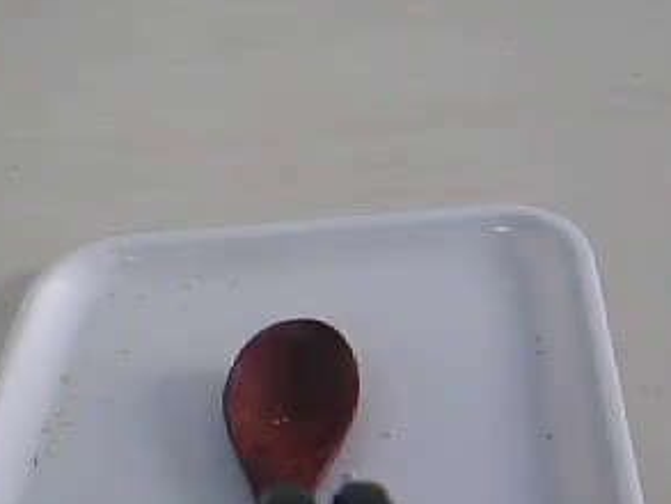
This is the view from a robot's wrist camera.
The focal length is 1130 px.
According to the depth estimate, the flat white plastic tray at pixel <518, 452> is 32.5 centimeters from the camera.
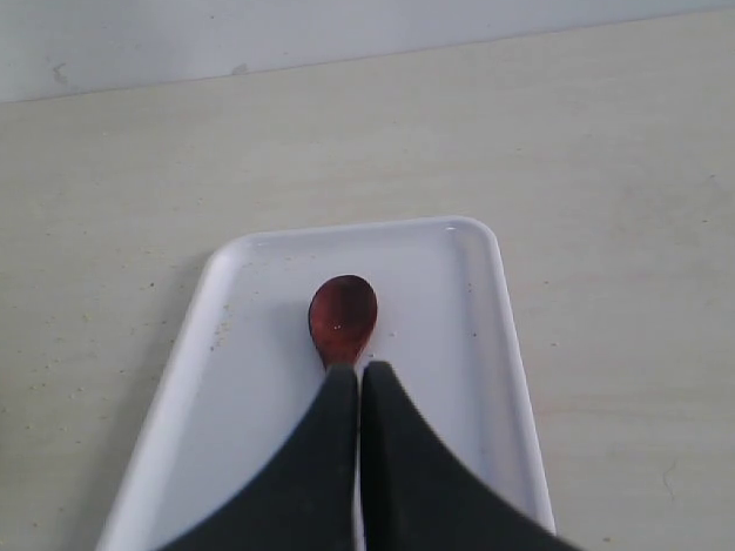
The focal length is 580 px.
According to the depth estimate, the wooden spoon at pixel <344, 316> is 33.5 centimeters from the camera.
